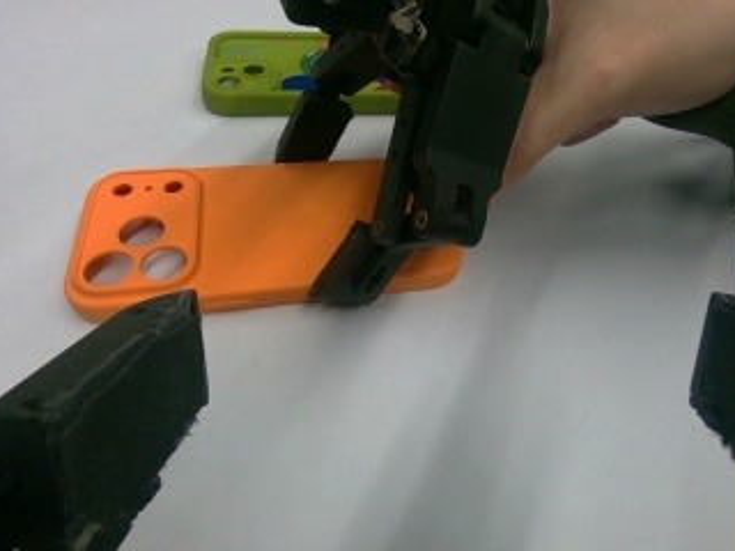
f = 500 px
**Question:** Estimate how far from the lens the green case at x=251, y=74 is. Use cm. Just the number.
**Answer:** 28.6

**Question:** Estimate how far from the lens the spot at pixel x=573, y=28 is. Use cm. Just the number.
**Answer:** 16.5

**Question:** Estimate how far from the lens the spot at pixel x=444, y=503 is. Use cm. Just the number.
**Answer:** 15.0

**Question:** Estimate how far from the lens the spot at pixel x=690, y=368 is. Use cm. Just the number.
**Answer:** 18.4

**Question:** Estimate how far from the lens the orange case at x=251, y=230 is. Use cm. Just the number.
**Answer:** 20.3

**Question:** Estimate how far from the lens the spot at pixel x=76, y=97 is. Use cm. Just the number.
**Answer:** 27.4

